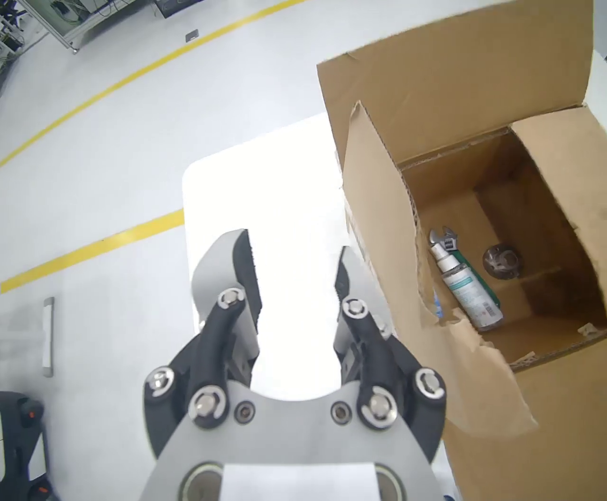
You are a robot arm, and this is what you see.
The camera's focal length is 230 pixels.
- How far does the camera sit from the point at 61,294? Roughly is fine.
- Depth: 134 centimetres.
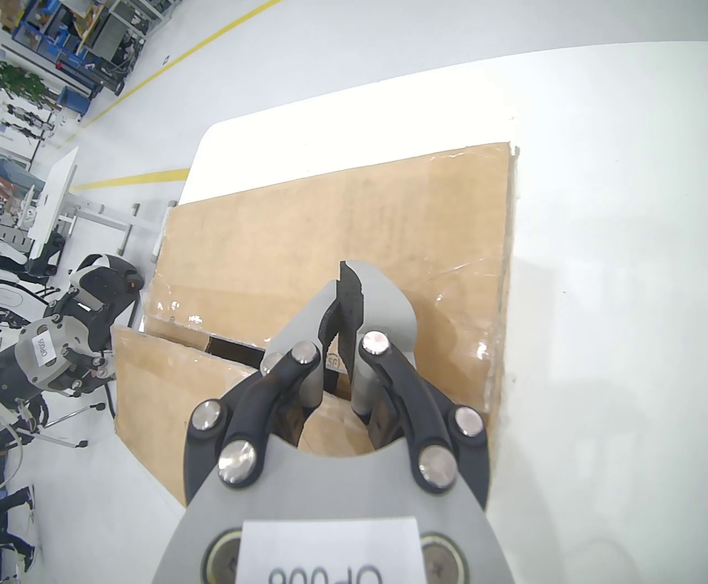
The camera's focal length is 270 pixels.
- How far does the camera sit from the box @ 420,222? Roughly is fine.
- Depth: 13 centimetres.
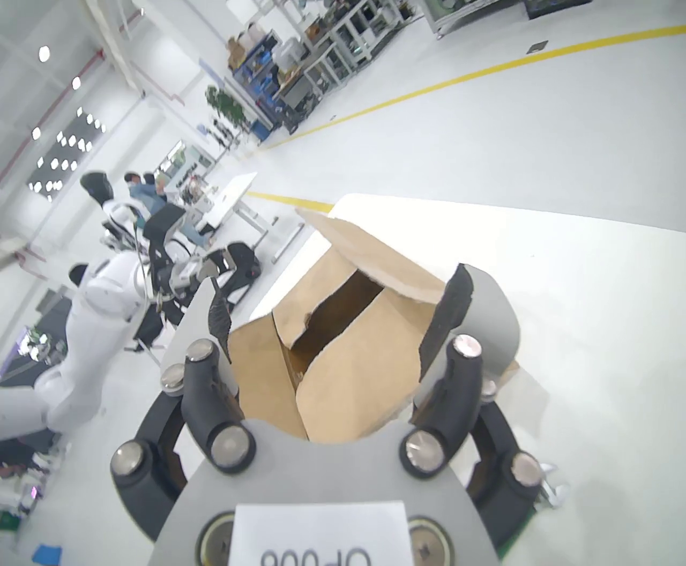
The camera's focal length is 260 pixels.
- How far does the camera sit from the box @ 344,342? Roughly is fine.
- Depth: 32 centimetres.
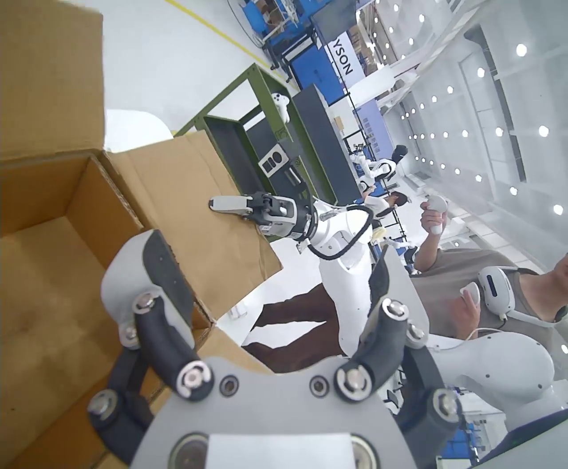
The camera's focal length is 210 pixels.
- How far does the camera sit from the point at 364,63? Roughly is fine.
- Depth: 497 centimetres.
